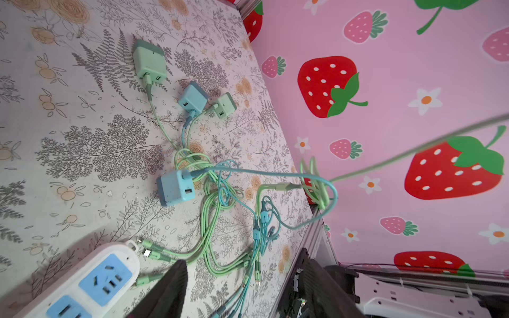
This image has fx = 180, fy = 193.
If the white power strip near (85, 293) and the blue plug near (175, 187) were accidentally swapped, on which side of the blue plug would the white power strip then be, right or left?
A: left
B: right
B
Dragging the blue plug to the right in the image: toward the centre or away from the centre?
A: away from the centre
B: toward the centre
B
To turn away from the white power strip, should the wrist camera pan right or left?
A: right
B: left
A
